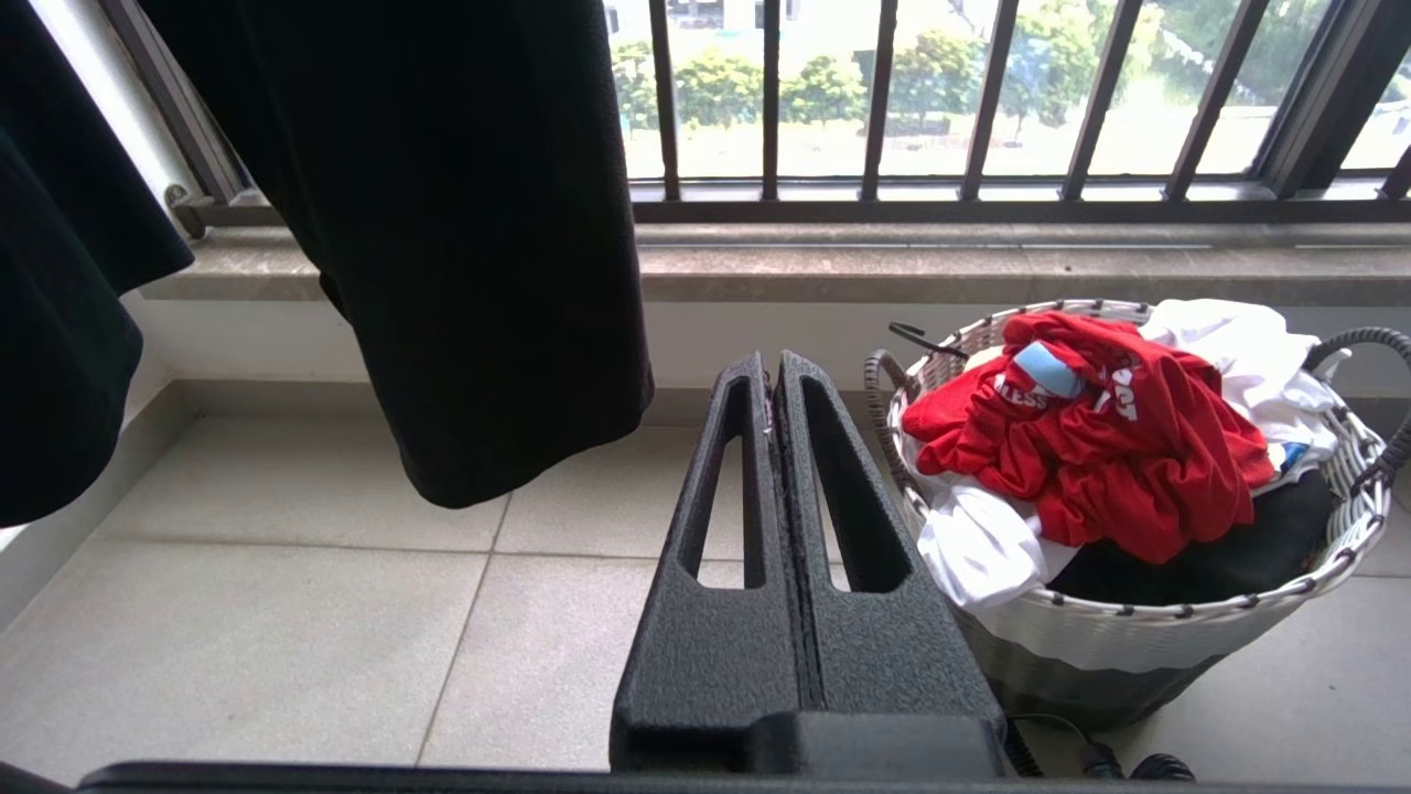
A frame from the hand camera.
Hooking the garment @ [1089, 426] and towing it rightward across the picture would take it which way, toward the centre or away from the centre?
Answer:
away from the centre
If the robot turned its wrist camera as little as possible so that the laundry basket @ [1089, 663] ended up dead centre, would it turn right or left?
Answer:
right
